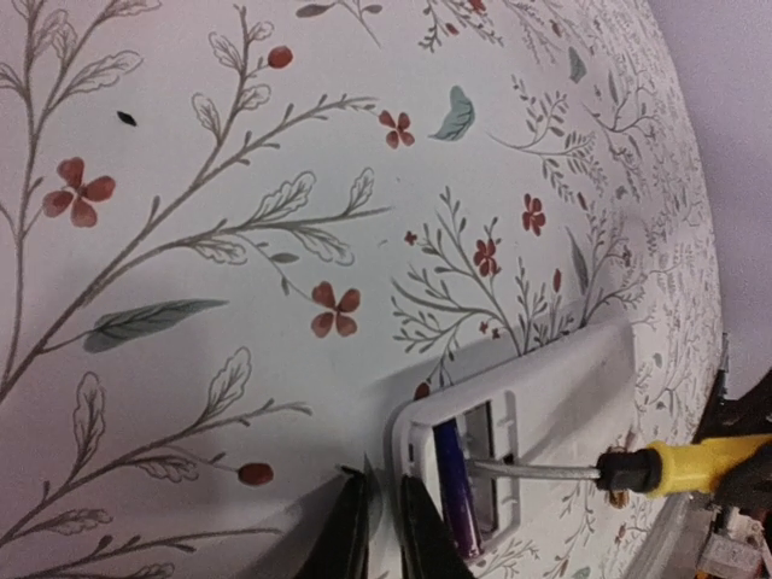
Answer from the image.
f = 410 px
Would pushing the screwdriver @ 664,469 to the left, as seen from the camera, move it toward the purple battery @ 451,465? -> yes
In the camera's view, should the gripper head left or right to get from the purple battery @ 451,465 to the screwdriver @ 664,469? -> right
